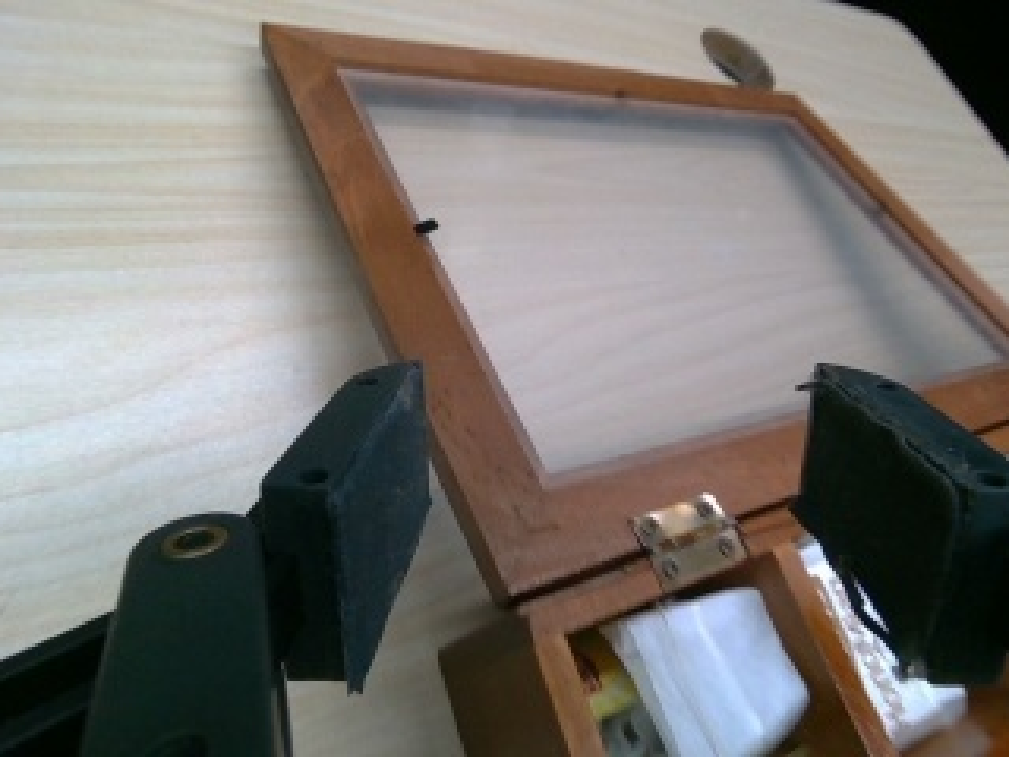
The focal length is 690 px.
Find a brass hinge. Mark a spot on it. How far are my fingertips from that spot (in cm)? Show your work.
Where the fingertips would meet: at (619, 424), depth ≈ 11.4 cm
Brass hinge: at (688, 531), depth ≈ 14.5 cm
Ahead = object depth - fingertip depth = 14.5 - 11.4 = 3.1 cm
Right of the fingertips ≈ 1.7 cm
Down from the fingertips ≈ 2.5 cm
Straight-line distance = sqrt(ahead^2 + right^2 + down^2) = sqrt(3.1^2 + 1.7^2 + 2.5^2) = 4.3 cm
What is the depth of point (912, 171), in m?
0.410
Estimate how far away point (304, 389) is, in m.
0.175
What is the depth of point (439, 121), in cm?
24.6
